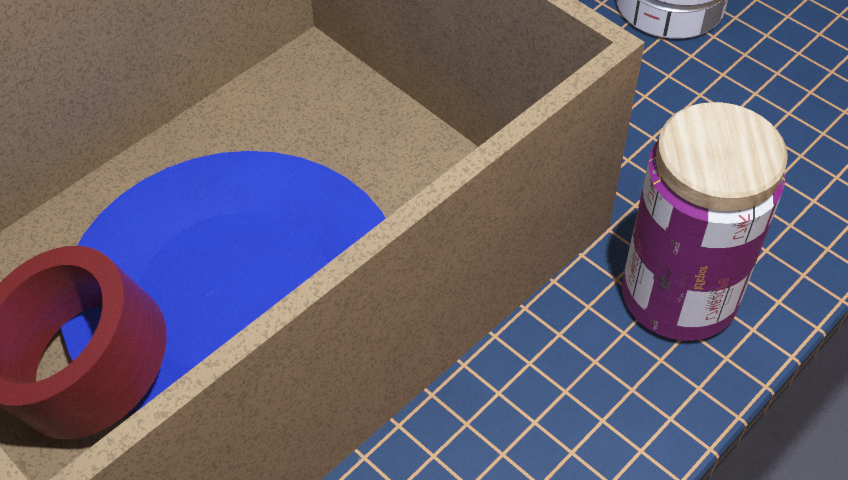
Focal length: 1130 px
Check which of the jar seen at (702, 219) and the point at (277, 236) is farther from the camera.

point at (277, 236)

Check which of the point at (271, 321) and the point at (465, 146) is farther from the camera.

point at (465, 146)

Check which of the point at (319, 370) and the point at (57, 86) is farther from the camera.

point at (57, 86)

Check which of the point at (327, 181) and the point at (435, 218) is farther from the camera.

point at (327, 181)

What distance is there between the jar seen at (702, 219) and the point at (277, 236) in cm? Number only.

28.8

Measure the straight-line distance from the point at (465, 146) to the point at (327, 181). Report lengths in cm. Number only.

10.5

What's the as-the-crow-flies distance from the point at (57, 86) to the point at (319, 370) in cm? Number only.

29.0

